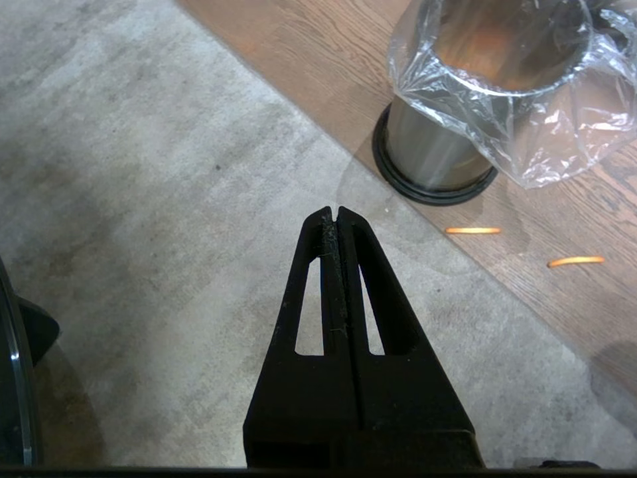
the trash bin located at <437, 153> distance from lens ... 68.1 cm.
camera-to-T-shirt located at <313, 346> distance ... No T-shirt visible.
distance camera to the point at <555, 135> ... 51.1 cm.
